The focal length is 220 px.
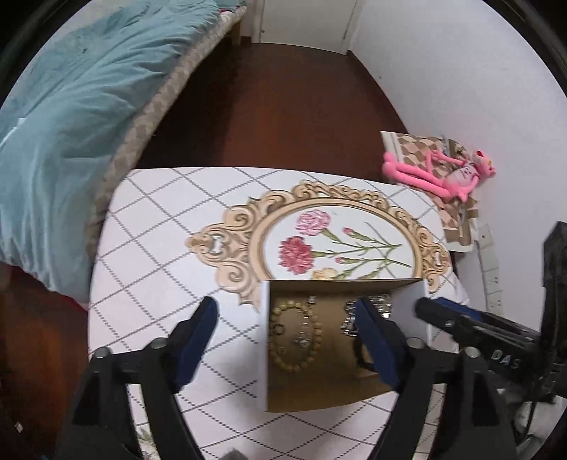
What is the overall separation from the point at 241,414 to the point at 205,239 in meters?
0.221

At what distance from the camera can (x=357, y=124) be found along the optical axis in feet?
3.500

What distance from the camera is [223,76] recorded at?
3.603 ft

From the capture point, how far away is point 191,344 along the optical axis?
80 millimetres

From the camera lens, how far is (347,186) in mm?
317

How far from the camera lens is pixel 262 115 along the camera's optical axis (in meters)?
0.979

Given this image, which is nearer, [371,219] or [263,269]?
[263,269]

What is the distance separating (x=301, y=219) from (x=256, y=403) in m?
0.239

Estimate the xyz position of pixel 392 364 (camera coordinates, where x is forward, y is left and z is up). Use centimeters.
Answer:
(7.0, -4.3, -5.0)

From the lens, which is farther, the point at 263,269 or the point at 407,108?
the point at 407,108

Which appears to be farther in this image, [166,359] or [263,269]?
[263,269]

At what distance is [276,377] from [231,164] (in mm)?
820

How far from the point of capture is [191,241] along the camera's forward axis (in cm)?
25.5

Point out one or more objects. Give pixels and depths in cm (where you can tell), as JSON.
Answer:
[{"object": "teal quilt", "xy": [64, 105]}, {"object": "table", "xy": [149, 254], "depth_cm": 24.0}, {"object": "white cardboard box", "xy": [263, 340], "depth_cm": 16.6}, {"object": "small ring", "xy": [278, 329]}, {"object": "wooden bead bracelet", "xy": [295, 334]}]

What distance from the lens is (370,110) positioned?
1156mm

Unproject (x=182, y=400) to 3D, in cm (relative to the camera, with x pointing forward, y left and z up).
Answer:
(18.4, 12.2, -18.9)

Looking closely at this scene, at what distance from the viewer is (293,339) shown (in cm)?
23.0

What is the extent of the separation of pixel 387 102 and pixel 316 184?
1352mm
